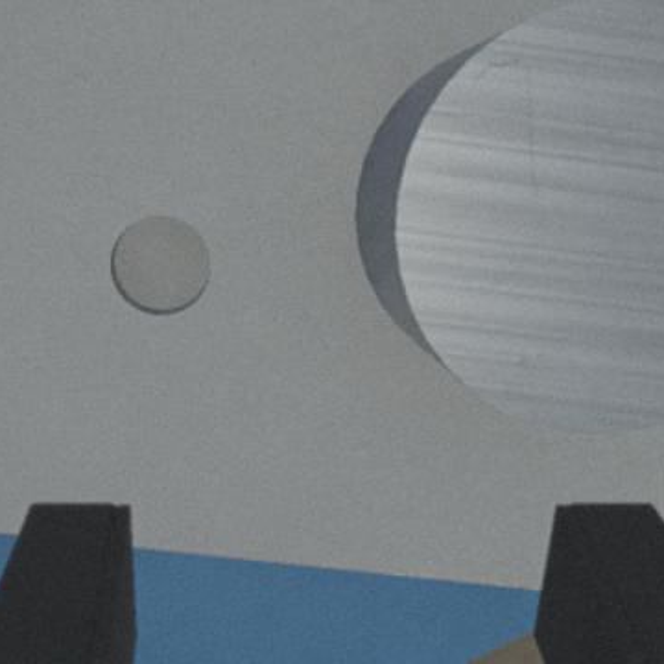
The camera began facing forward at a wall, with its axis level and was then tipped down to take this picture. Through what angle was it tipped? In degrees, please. 79
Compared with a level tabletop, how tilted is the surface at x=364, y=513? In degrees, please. 0
